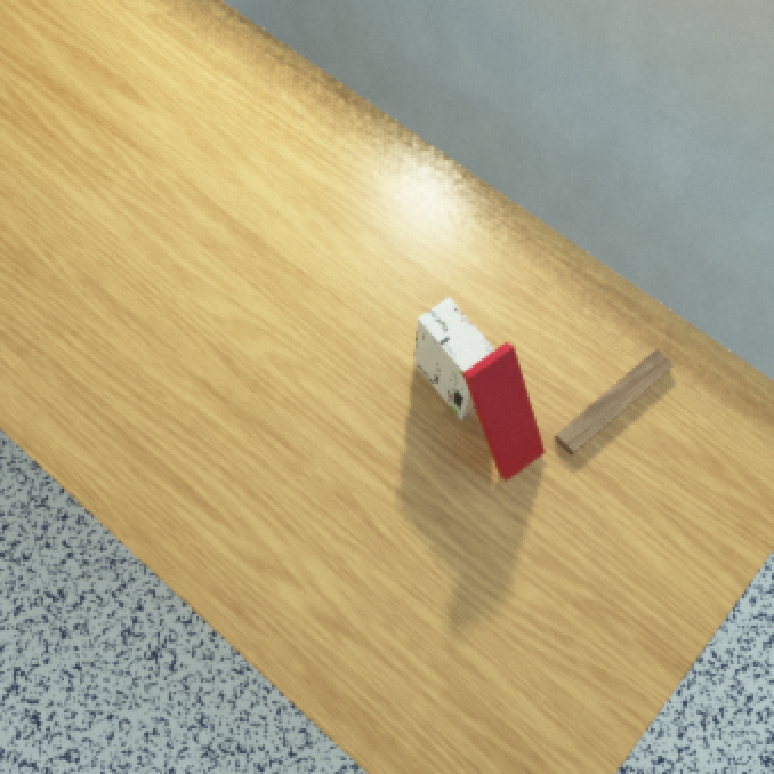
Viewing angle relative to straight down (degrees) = 23
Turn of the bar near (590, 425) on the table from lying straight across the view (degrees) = 41
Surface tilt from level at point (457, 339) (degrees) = 1
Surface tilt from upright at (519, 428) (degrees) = 35
